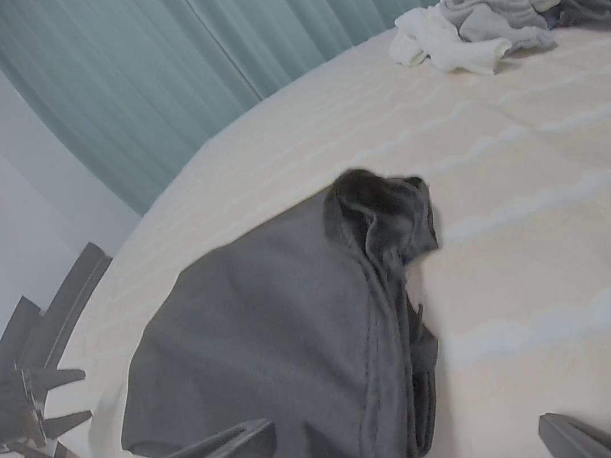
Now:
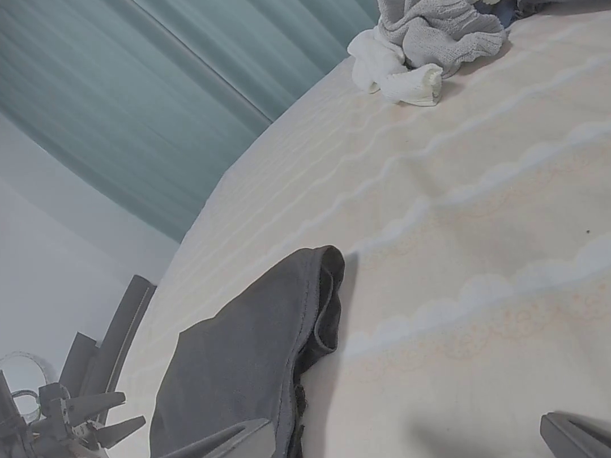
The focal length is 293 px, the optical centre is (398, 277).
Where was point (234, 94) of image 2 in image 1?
[229, 65]
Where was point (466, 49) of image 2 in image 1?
[527, 36]
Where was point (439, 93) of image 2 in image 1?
[497, 67]
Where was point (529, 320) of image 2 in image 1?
out of view
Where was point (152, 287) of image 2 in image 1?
[106, 258]
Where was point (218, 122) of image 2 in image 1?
[207, 91]
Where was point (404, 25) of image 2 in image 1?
[468, 8]
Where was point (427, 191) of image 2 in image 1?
[516, 123]
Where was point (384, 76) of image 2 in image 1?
[444, 44]
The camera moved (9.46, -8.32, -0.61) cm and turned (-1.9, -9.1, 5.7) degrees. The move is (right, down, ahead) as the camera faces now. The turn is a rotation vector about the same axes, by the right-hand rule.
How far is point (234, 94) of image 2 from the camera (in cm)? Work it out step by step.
In image 1: (229, 65)
Lens distortion: too large to triangulate
Depth ≈ 136.5 cm
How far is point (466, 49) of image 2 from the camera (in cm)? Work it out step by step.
In image 1: (527, 36)
Lens distortion: too large to triangulate
Depth ≈ 23.4 cm
